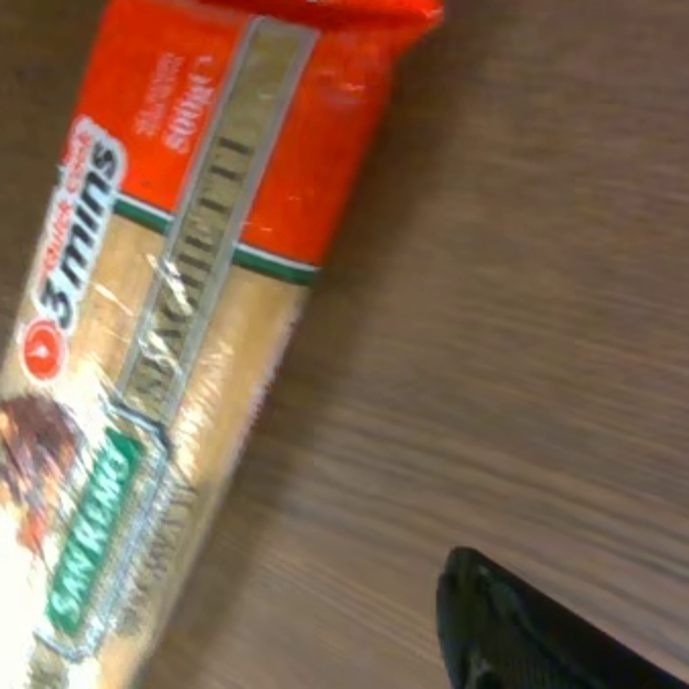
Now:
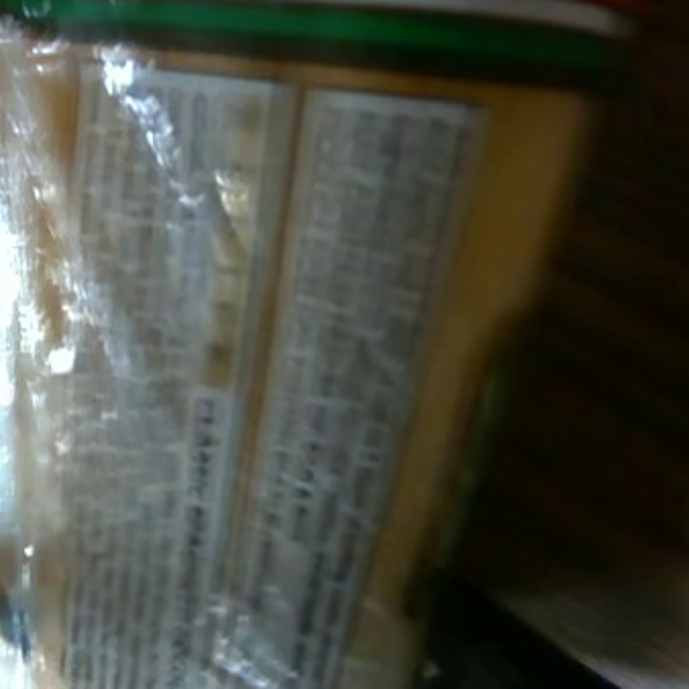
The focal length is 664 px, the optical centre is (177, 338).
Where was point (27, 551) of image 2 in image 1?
out of view
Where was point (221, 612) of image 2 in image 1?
out of view
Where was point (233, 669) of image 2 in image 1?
out of view
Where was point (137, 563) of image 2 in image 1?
out of view
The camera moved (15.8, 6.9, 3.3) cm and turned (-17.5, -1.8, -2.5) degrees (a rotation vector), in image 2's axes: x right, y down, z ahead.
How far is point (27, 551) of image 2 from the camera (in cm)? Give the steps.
Same point in image 1: out of view, so can't triangulate
Depth by eye: about 9.1 cm
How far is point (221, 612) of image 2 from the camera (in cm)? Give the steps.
Same point in image 1: out of view, so can't triangulate
Depth by eye: about 8.6 cm
